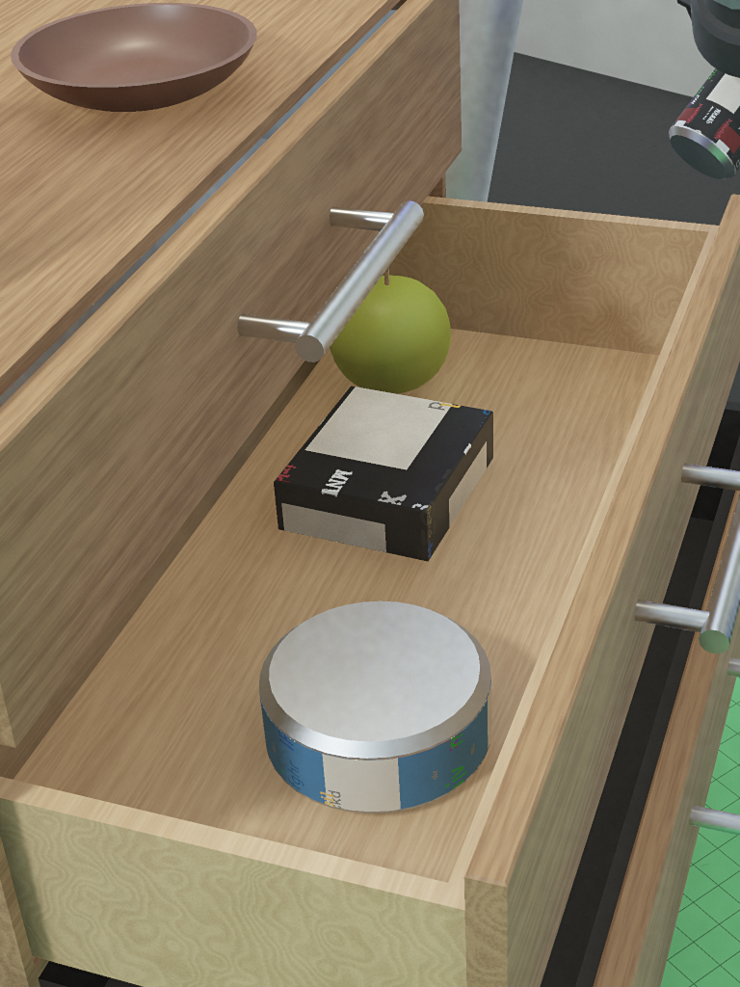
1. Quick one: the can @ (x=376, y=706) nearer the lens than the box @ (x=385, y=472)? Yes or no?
yes
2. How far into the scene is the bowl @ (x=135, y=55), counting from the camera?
64.5cm
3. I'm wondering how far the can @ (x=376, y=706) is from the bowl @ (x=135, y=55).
28.4cm
